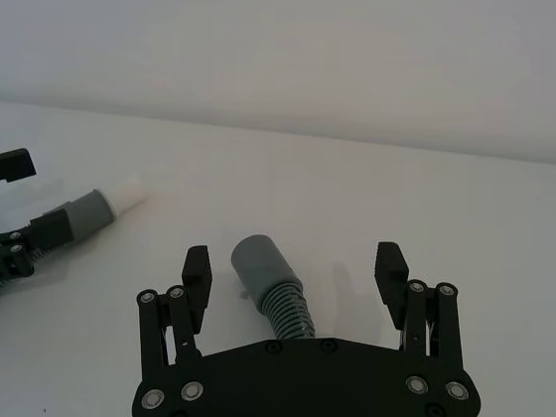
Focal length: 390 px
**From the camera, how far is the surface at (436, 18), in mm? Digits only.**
269

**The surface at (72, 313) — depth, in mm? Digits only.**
223

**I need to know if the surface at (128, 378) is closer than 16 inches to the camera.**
Yes.

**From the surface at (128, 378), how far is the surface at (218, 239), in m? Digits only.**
0.098

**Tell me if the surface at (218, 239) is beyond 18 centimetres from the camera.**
Yes.

